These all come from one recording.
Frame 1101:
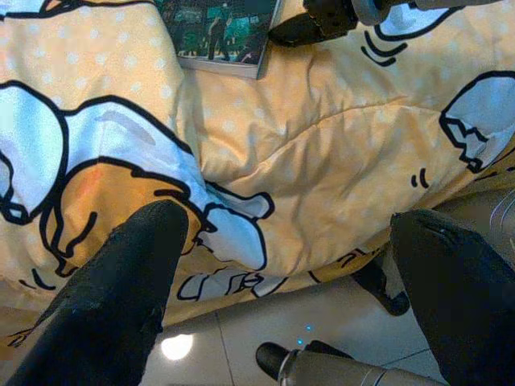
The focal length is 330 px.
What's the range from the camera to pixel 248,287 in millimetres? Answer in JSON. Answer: {"answer_mm": 550}
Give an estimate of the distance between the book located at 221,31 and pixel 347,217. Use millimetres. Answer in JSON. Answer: {"answer_mm": 237}
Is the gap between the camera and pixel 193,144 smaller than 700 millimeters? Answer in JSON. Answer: {"answer": true}
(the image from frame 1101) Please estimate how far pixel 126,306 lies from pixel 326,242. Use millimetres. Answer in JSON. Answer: {"answer_mm": 338}
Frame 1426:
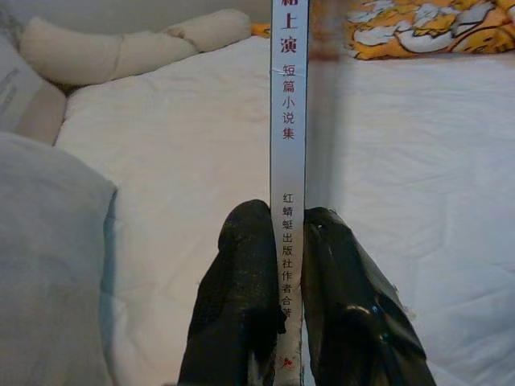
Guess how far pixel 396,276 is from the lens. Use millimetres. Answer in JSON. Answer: {"answer_mm": 327}
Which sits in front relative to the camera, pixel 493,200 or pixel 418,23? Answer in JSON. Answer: {"answer": "pixel 493,200"}
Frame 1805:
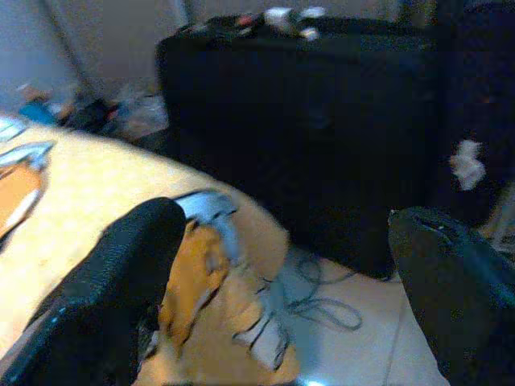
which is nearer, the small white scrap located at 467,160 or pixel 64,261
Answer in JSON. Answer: {"answer": "pixel 64,261"}
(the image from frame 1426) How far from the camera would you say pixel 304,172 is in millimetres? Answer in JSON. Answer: {"answer_mm": 82}
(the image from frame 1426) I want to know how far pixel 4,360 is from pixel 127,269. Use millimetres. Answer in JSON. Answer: {"answer_mm": 180}
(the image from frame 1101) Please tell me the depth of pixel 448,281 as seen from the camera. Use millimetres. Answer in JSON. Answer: {"answer_mm": 74}
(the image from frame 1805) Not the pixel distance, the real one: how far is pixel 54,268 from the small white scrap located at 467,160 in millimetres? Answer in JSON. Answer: {"answer_mm": 644}
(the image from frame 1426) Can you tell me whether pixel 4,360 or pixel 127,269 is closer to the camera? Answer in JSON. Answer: {"answer": "pixel 4,360"}
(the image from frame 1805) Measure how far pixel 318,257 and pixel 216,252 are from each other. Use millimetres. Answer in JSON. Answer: {"answer_mm": 652}
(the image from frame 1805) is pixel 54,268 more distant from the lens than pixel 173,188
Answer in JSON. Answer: {"answer": false}
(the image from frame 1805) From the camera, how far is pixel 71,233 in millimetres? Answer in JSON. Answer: {"answer_mm": 297}
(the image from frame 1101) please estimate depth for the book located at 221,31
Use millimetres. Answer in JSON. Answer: {"answer_mm": 318}
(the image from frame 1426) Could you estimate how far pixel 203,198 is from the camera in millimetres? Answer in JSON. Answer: {"answer_mm": 457}
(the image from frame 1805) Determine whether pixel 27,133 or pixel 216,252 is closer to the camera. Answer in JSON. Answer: {"answer": "pixel 216,252"}
